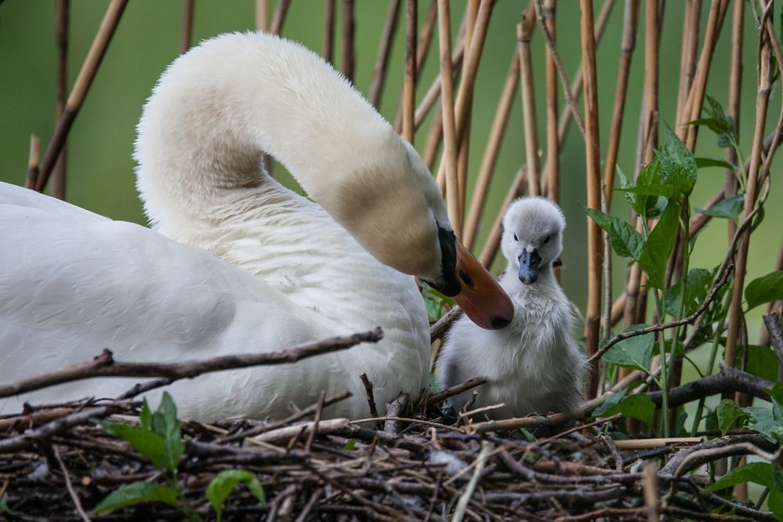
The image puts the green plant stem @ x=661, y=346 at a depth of 116.0 centimeters.
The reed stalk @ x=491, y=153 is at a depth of 142.4 centimeters.
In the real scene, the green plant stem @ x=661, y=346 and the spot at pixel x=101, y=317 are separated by 43.9 centimeters, point to point.
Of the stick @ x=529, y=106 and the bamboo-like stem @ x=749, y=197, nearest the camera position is the bamboo-like stem.
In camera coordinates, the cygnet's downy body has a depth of 121.5 centimeters.
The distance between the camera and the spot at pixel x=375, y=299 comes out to 115.3 centimeters.
